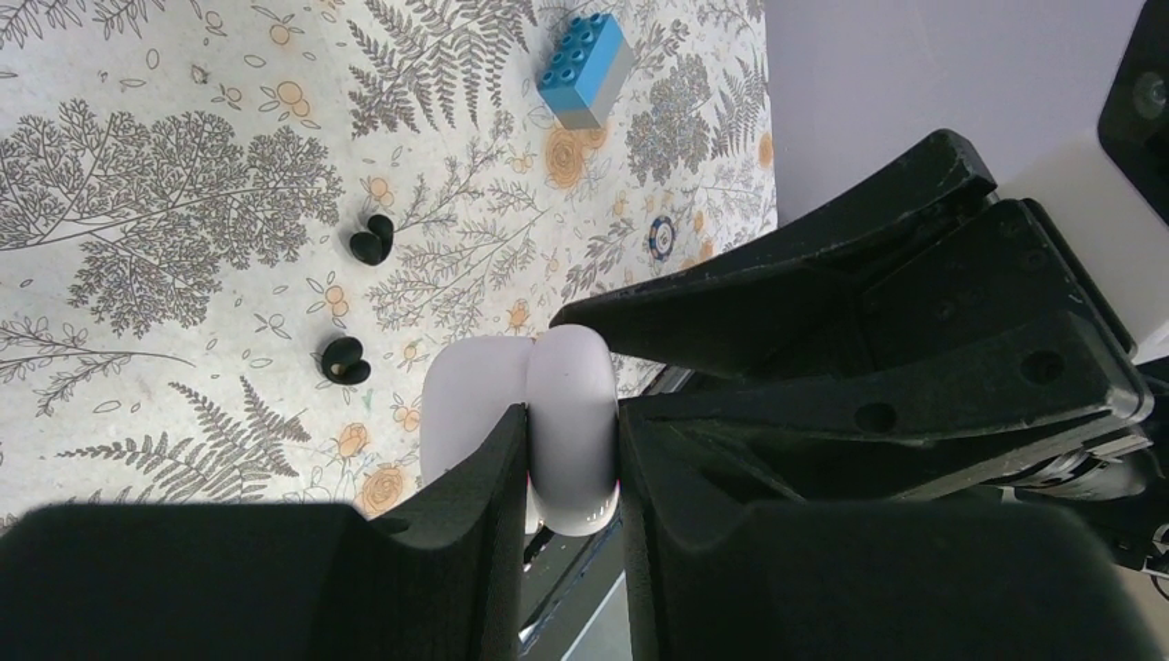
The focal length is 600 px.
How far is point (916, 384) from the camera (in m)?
0.135
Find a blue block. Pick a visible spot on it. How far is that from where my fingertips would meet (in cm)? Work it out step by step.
Where the fingertips would meet: at (578, 411), depth: about 14.9 cm
Blue block: at (570, 83), depth: about 37.5 cm
Forward = object depth - fingertip depth = 37.5 - 14.9 = 22.6 cm
Right of the fingertips: about -0.9 cm
Down from the fingertips: about -18.0 cm
Straight-line distance = sqrt(forward^2 + right^2 + down^2) = sqrt(22.6^2 + (-0.9)^2 + (-18.0)^2) = 28.9 cm
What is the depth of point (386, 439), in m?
0.341
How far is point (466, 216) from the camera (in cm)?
36.0
